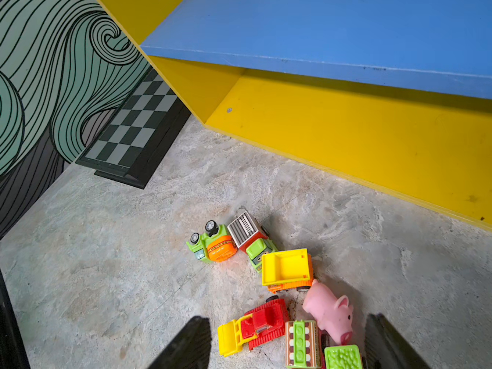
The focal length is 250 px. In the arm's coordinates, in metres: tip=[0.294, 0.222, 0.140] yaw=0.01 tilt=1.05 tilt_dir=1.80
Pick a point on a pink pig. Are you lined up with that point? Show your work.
Pink pig: pixel (331, 311)
Where the gripper would land if it went straight down: (335, 338)
Error right in the image ~ -0.001 m
Error up in the image ~ 0.017 m
Image right, in the arm's axes = (cos(yaw), sin(yaw)) = (cos(0.01), sin(0.01)) = (1.000, 0.010)
Image up, in the arm's axes = (-sin(yaw), cos(yaw)) = (-0.010, 1.000)
Move = error right * image right + error up * image up = -0.001 * (1.000, 0.010) + 0.017 * (-0.010, 1.000) = (-0.001, 0.017) m
Goal = tip + move = (0.294, 0.222) + (-0.001, 0.017) = (0.293, 0.239) m
Distance to move = sqrt((-0.001)**2 + 0.017**2) = 0.017 m
Lined up (within 0.02 m)? 0.017 < 0.02, so yes
